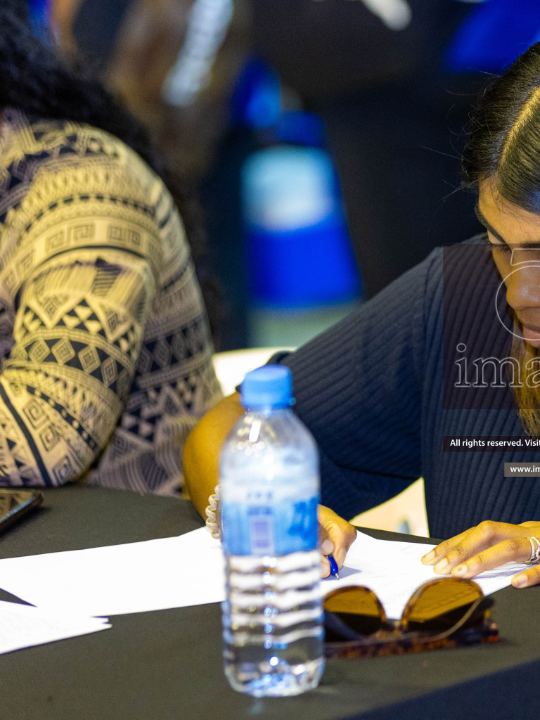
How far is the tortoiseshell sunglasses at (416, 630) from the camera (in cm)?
351.2
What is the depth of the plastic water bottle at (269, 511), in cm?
346.1
